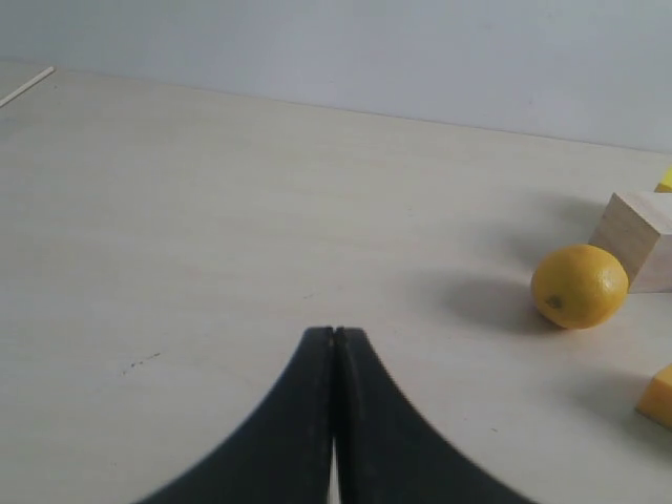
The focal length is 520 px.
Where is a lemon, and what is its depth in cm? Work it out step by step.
Position in the image: (580, 280)
Endpoints: (547, 317), (610, 254)
Span in the image = √((610 − 547)² + (317 − 254)²) = 89 px
Actual span ≈ 6.3 cm
Depth = focal length × actual span ÷ span in the image = 520 × 6.3 ÷ 89 = 36.8 cm
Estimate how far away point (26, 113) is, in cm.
56.0
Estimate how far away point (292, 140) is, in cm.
58.7
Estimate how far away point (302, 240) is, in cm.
43.7
